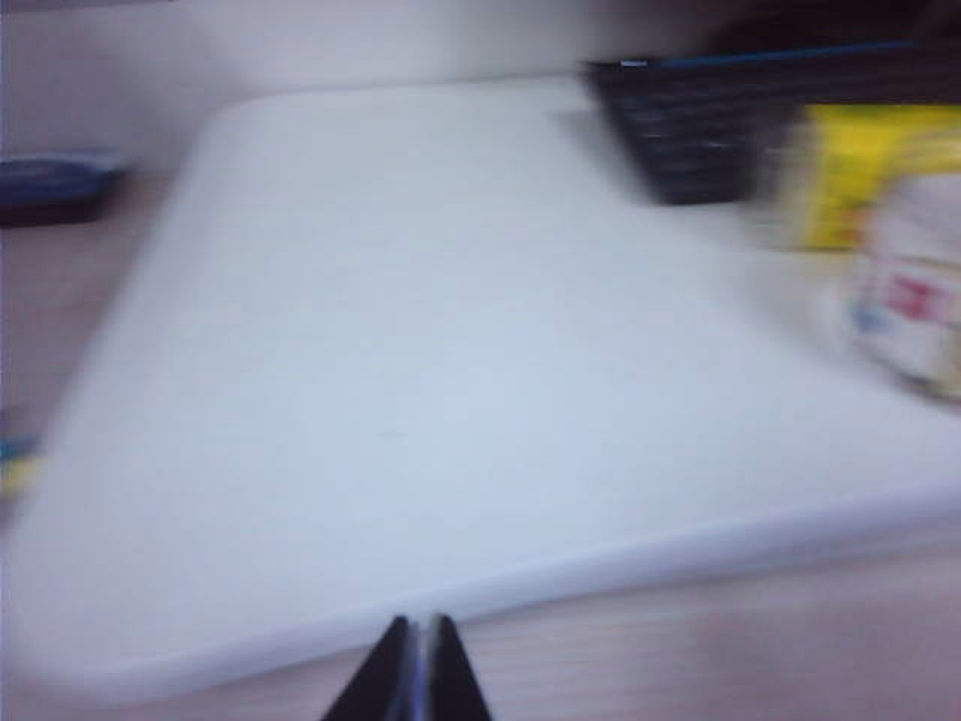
Prompt: What is the depth value of the black keyboard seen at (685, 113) in inches?
Response: 15.2 inches

Prompt: Camera frame question: should the TCP go up or down to point at the black keyboard?
Response: Up

Prompt: Operator question: is the black keyboard on the right of the gripper? True or false?
Response: True

